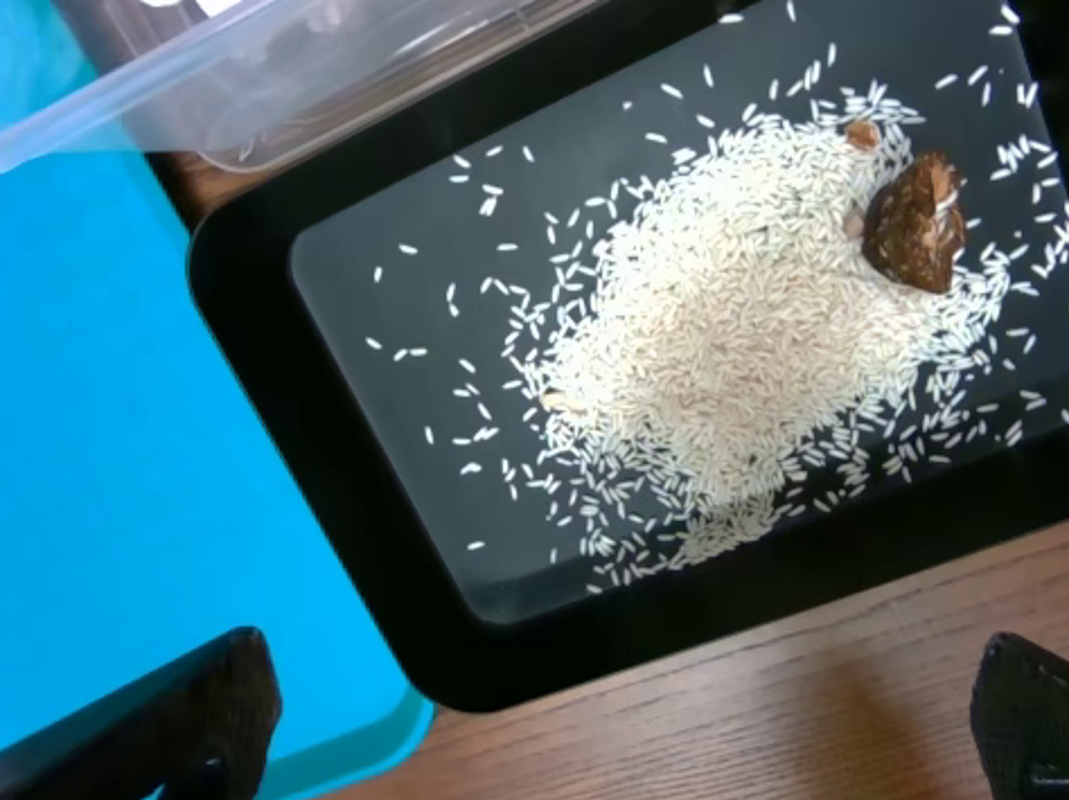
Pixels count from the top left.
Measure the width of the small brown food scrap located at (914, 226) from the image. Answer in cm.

2.9 centimetres

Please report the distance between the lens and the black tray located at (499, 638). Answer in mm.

282 millimetres

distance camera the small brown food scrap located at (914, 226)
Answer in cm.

20.6 centimetres

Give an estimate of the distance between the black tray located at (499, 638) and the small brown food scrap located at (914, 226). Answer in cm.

20.6 centimetres

